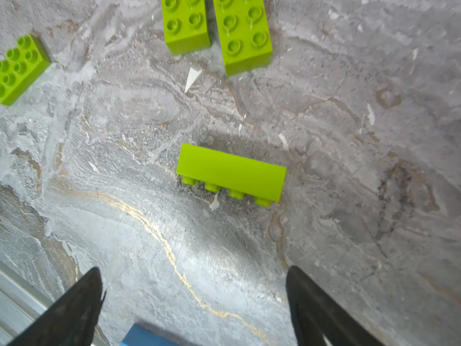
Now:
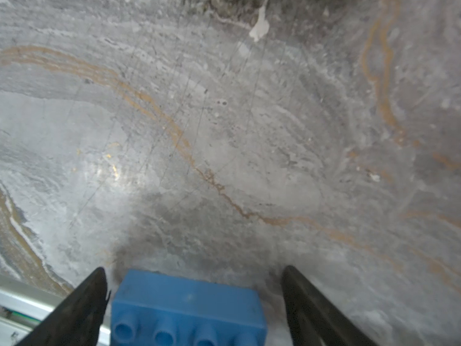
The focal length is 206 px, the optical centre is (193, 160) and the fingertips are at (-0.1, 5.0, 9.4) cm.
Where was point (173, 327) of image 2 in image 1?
out of view
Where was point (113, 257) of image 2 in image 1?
[126, 314]
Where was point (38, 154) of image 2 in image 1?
[96, 246]
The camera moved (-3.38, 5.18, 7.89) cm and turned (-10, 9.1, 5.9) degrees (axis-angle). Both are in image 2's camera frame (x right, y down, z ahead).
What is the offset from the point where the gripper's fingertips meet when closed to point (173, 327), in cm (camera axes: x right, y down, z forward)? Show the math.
In image 1: out of view, so can't triangulate
Estimated depth ≈ 8.1 cm
Right of the camera ≈ -0.8 cm
Down from the camera ≈ 6.1 cm
From the fingertips = (right, down, depth) − fingertips = (-0.8, 6.1, 8.1) − (-0.1, 5.0, 9.4) = (-0.7, 1.1, -1.3) cm
Between the fingers? yes
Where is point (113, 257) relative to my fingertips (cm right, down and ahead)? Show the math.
In image 1: (126, 314)
Lens distortion: small, but non-square pixels can throw off triangulation
Estimated depth ≈ 10.2 cm
Right of the camera ≈ -3.9 cm
Down from the camera ≈ 4.5 cm
From the fingertips = (right, down, depth) − fingertips = (-3.9, 4.5, 10.2) − (-0.1, 5.0, 9.4) = (-3.8, -0.5, 0.8) cm
Between the fingers? maybe
